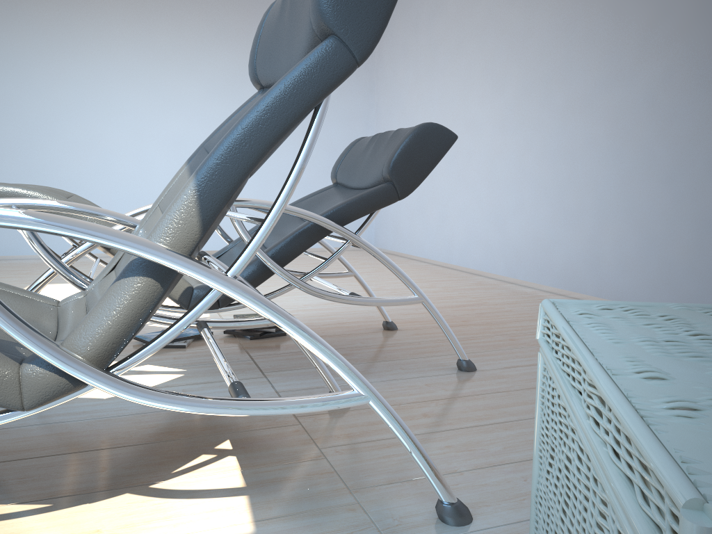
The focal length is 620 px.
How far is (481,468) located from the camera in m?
1.56

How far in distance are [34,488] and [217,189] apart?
889 millimetres

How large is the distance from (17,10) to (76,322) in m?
5.79

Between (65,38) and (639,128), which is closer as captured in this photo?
(639,128)

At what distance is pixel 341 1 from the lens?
1123mm

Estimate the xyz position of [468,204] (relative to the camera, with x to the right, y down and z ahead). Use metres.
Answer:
(0.98, -0.54, 5.35)

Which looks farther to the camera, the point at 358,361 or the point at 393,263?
the point at 358,361

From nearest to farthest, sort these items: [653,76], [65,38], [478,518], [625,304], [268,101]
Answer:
[625,304], [268,101], [478,518], [653,76], [65,38]

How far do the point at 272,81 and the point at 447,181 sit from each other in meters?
4.23

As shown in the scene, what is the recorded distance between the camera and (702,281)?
318cm

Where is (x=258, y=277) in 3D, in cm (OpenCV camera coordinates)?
(-34, 3, 213)

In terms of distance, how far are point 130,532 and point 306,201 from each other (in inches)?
67.7

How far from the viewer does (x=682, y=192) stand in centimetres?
328

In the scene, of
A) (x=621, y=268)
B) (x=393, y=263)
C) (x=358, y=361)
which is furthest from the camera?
(x=621, y=268)

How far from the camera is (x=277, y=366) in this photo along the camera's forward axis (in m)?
2.45

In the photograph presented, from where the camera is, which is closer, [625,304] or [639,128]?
[625,304]

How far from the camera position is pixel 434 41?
5.84 metres

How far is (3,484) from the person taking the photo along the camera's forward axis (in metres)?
1.46

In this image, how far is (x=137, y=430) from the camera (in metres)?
1.79

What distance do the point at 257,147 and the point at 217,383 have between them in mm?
1324

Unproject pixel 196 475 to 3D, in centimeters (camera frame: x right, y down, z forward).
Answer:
(-39, 51, 151)

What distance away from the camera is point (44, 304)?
1.57 metres

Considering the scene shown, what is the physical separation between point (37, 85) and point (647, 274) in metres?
5.72
